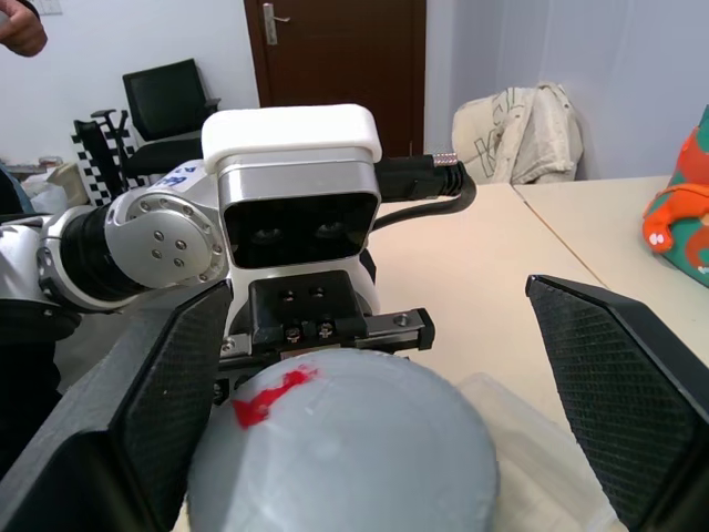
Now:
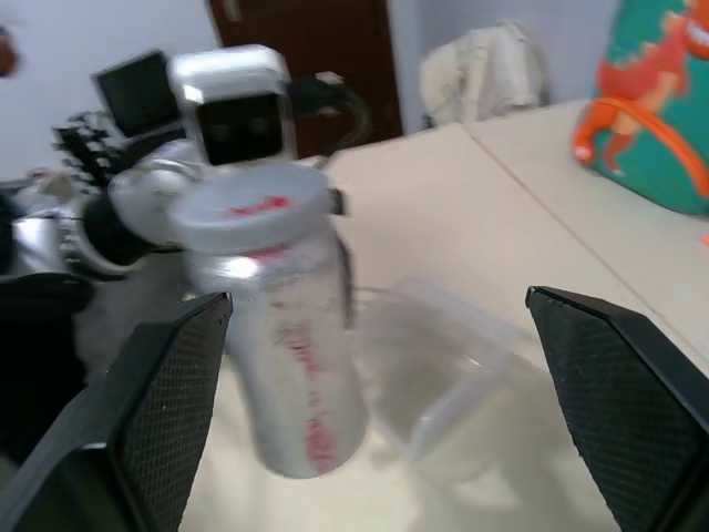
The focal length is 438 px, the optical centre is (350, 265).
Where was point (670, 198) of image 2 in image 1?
out of view
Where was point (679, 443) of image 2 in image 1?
on the gripper
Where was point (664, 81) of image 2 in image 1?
out of view
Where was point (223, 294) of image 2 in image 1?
on the gripper
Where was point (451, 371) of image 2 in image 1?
[515, 506]
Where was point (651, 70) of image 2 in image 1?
out of view
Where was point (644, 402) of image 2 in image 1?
on the gripper
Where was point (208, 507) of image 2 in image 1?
out of view
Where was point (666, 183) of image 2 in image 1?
out of view
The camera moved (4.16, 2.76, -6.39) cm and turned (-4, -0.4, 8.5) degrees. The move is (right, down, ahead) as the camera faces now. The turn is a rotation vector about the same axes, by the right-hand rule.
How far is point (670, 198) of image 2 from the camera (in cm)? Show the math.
In image 1: out of view, so can't triangulate
Depth by eye ≈ 42.6 cm
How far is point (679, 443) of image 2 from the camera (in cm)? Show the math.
In image 1: it moves with the camera, so can't triangulate
Depth by eye ≈ 5.8 cm
